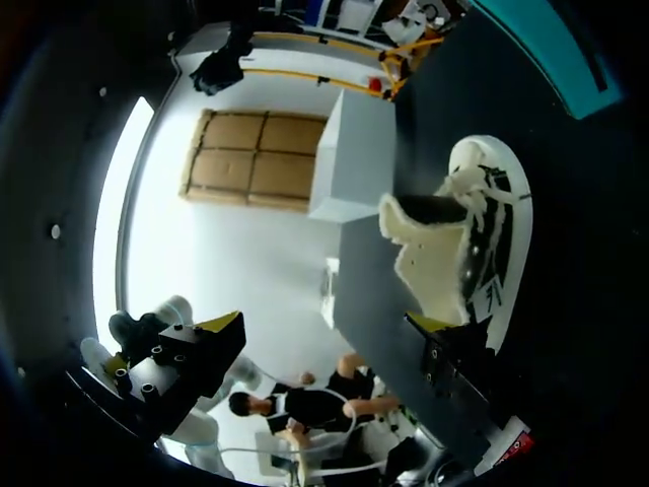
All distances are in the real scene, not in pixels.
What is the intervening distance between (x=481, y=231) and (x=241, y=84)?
2279 millimetres

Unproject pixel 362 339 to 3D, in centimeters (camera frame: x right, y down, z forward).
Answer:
(9.6, 24.9, 49.9)

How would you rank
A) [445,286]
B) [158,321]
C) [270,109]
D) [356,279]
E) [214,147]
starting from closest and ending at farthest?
[445,286] < [158,321] < [356,279] < [214,147] < [270,109]

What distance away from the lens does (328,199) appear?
437 mm

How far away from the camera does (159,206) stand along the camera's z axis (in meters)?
1.425

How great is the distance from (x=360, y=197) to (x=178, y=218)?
1633mm

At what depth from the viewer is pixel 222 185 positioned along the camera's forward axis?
57.55 inches

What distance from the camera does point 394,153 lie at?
451 mm

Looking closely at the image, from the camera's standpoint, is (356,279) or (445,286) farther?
(356,279)

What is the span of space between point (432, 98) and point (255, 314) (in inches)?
66.86

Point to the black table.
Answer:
(578, 305)

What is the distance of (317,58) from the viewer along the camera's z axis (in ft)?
4.952

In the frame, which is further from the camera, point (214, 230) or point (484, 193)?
point (214, 230)

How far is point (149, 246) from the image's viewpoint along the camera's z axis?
54.79 inches

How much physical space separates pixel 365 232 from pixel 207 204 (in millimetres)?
1426

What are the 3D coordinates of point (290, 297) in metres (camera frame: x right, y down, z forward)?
(-0.264, 0.443, 1.624)

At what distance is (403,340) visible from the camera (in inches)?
13.04

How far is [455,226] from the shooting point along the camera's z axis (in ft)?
0.450

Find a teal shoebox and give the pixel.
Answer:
(548,46)

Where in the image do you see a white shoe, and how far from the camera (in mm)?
(477, 228), 135 mm
